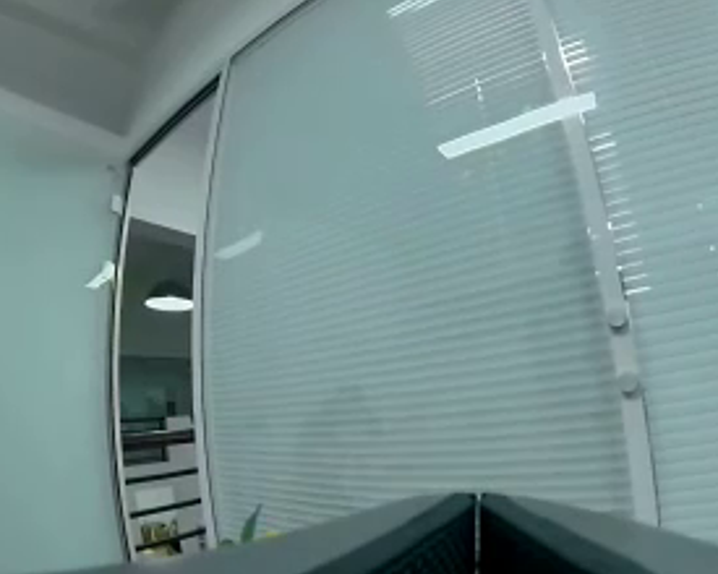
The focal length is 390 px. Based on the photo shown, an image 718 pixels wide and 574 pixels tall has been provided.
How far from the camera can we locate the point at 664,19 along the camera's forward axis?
1.483ft

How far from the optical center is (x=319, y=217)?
33.38 inches

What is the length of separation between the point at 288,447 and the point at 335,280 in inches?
14.44

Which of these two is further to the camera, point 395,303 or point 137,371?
point 137,371

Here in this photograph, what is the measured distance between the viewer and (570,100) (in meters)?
0.544

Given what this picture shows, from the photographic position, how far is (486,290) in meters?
0.596

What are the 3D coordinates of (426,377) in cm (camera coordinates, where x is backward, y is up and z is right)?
(-64.2, -15.1, 10.9)

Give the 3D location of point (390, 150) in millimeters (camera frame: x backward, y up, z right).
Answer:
(-761, 269, 54)

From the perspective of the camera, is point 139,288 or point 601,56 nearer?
point 601,56

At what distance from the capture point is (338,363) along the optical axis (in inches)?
30.02

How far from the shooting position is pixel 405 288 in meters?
0.691

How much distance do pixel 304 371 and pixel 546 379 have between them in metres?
0.487

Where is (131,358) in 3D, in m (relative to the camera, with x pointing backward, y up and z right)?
(-3.893, -0.679, -2.292)

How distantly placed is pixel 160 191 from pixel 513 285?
200.1cm

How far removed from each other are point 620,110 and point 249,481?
106.5 centimetres

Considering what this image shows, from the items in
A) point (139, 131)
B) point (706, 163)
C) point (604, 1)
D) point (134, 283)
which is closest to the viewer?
point (706, 163)

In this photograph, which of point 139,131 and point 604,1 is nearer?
point 604,1

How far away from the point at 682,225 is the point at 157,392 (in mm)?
4507

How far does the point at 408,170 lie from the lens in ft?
2.382

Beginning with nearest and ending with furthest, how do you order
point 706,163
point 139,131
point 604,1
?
point 706,163 < point 604,1 < point 139,131

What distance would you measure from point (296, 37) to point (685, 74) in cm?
97.5

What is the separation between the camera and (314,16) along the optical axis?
1.012m

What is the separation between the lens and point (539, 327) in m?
0.535
